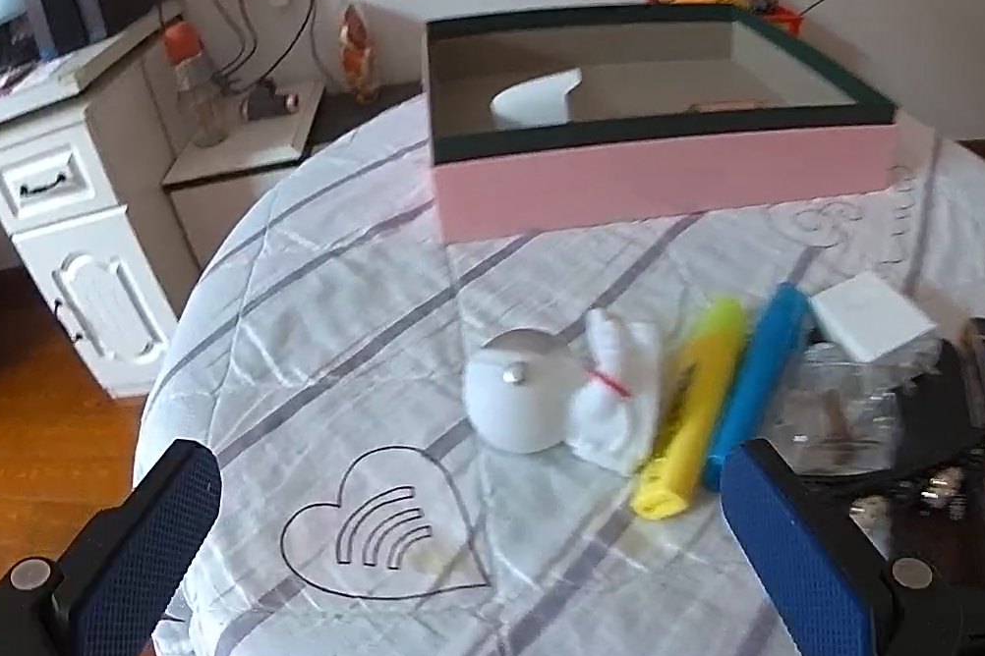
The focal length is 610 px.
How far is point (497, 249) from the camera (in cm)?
30.6
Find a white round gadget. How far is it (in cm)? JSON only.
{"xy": [514, 400], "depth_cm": 18.8}
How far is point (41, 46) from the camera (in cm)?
90.7
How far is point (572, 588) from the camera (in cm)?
16.3
